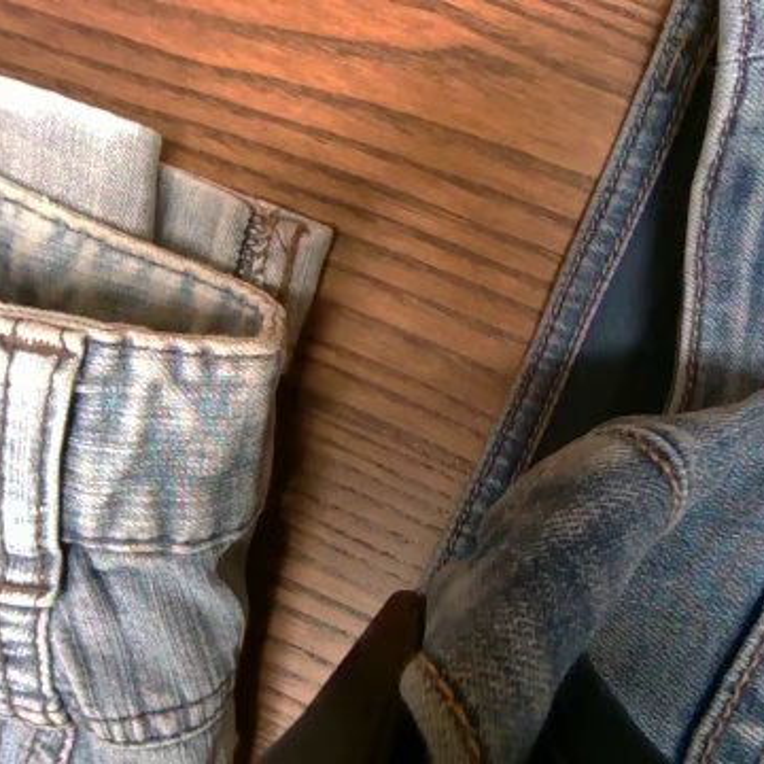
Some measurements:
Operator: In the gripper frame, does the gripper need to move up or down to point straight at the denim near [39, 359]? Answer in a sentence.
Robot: To aim directly at the denim near [39, 359], the end effector must shift, in its own frame, up.
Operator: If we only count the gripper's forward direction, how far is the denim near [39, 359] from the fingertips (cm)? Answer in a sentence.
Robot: Depth-wise, along the approach, the denim near [39, 359] lies in front of the fingers by 2.3 centimetres.
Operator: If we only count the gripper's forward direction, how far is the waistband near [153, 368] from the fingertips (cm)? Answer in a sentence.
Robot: Depth-wise, along the approach, the waistband near [153, 368] lies in front of the fingers by 2.9 centimetres.
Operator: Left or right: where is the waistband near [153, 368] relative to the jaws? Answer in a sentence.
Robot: To line up with the waistband near [153, 368], the gripper must shift left.
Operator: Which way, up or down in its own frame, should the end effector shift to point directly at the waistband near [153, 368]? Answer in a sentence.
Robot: In the gripper's own frame, pointing straight at the waistband near [153, 368] requires the gripper to move up.
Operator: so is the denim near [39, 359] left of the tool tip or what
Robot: yes
